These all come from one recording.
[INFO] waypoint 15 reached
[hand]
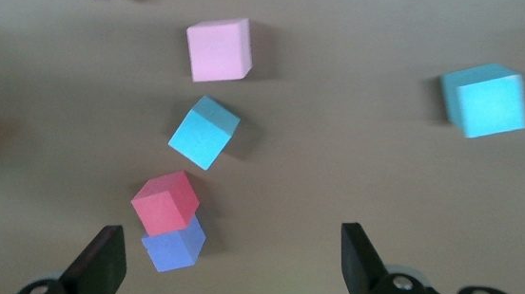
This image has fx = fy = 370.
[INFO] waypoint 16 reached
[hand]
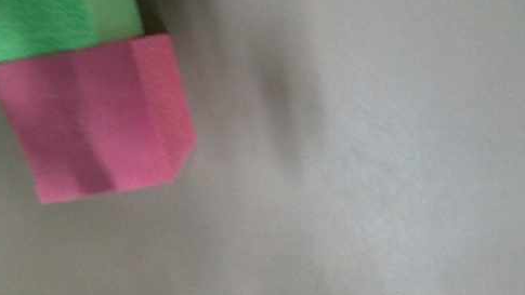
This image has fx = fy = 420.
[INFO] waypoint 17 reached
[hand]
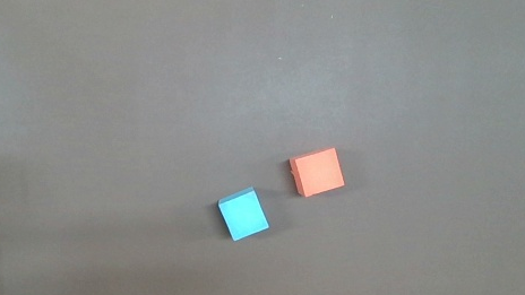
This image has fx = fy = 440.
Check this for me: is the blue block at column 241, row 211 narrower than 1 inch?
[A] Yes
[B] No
B
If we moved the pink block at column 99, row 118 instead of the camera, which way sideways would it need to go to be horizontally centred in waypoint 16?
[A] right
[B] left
A
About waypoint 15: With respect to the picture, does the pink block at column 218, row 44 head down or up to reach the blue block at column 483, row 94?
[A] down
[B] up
A
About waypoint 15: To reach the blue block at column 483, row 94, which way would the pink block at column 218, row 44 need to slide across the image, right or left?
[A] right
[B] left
A
